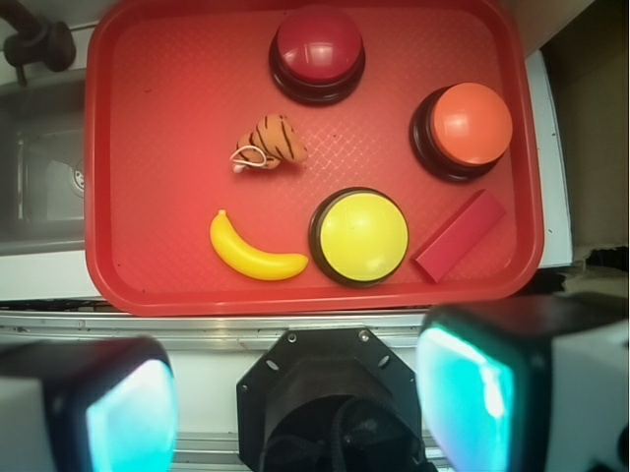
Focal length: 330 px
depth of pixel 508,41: 289 millimetres
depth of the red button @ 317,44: 260 millimetres
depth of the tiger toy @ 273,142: 254 millimetres
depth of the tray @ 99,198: 276 millimetres
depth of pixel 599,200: 274 millimetres
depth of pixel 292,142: 257 millimetres
